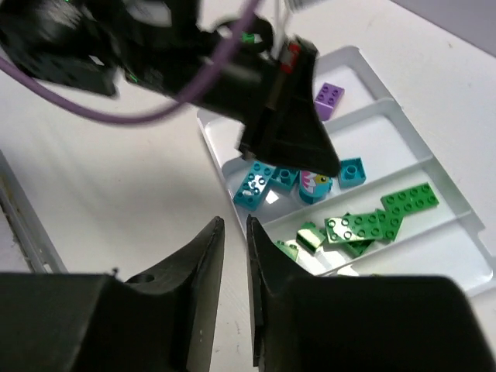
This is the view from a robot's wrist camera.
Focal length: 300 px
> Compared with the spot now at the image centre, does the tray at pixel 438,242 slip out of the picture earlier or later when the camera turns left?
earlier
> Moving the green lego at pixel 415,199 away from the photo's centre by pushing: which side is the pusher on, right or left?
left
